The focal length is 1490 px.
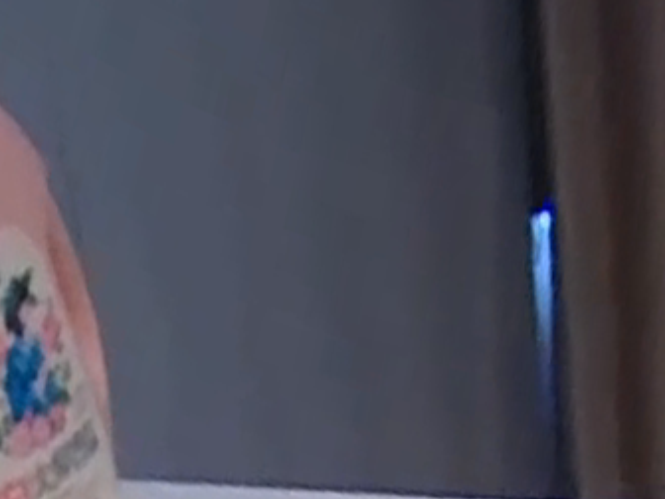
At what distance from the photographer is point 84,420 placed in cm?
53.8

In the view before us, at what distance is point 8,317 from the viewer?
1.606 feet

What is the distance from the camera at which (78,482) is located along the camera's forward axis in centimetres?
52.6

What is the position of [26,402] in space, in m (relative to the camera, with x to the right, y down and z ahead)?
(-0.104, 0.052, 0.499)

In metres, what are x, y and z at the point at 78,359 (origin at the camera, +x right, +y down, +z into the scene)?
(-0.092, 0.040, 0.536)

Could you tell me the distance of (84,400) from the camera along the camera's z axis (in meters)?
0.540

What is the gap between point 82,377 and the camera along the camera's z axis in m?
0.540

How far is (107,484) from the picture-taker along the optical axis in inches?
21.55

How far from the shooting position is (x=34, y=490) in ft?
1.655

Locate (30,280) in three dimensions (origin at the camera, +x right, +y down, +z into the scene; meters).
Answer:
(-0.103, 0.010, 0.502)

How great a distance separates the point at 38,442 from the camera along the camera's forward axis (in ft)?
1.657

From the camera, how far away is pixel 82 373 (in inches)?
21.18
